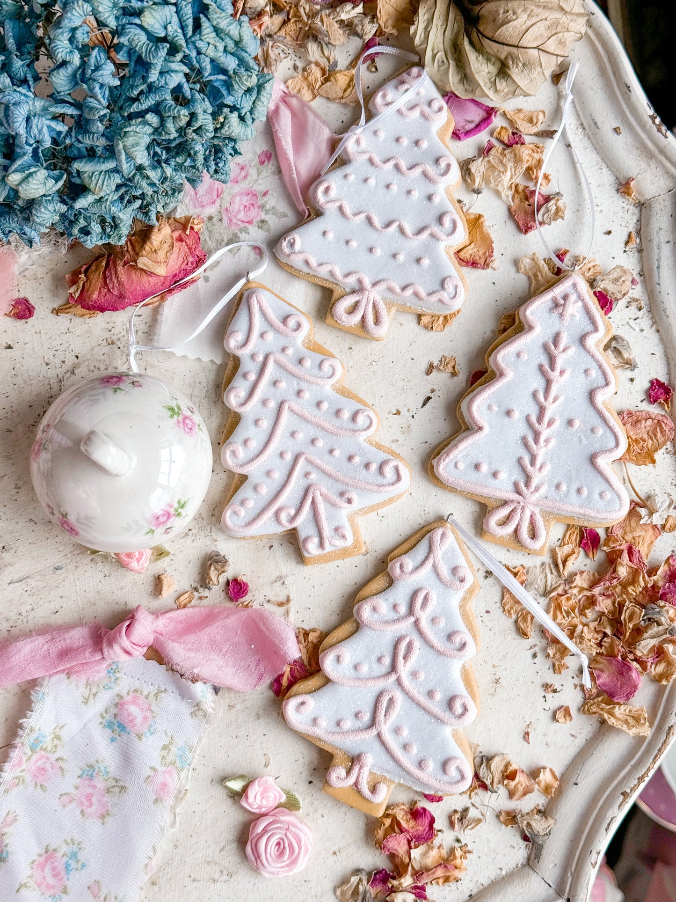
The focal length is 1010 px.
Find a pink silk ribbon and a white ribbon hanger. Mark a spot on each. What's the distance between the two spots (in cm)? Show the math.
Pink silk ribbon: pixel (298, 142), depth ≈ 32.8 cm
White ribbon hanger: pixel (521, 596), depth ≈ 31.4 cm
Difference across the image ≈ 16.1 cm
Depth difference = 32.8 - 31.4 = 1.4 cm
Distance = sqrt(difference across the image^2 + depth difference^2) = sqrt(16.1^2 + 1.4^2) = 16.2 cm
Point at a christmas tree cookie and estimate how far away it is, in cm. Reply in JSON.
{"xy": [397, 678], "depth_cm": 30.7}
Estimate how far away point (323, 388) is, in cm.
31.7
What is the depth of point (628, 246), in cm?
33.0
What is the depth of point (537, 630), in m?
0.32
